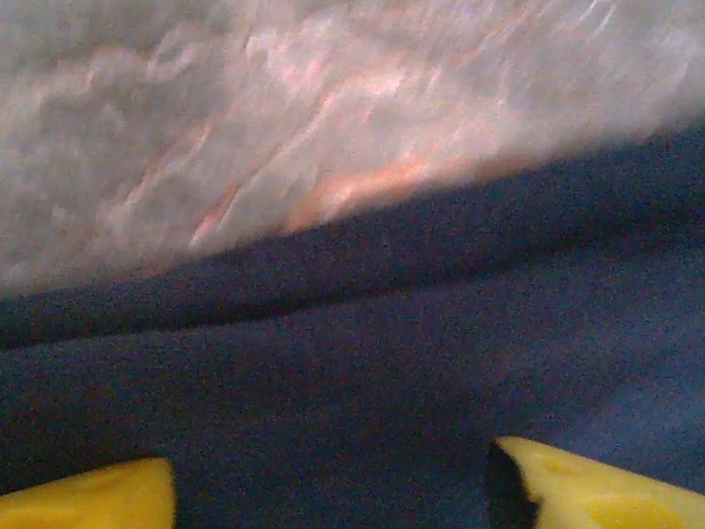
Operator: Which is closer: the point at [689, 215], the point at [222, 59]?
Robot: the point at [222, 59]
Operator: Which is closer: the point at [125, 0], the point at [424, 77]?
Robot: the point at [125, 0]
Operator: Let me know the depth of the point at [55, 401].
Robot: 79 millimetres
Operator: What's the depth to the point at [443, 14]?
Robot: 93 millimetres
Operator: The point at [443, 14] to the point at [689, 215], how far?
Robot: 68 millimetres
Operator: Quick one: depth of the point at [152, 269]?
Robot: 89 millimetres
Operator: Using depth, how far is the point at [152, 269] from the point at [55, 401]?
Robot: 25 millimetres
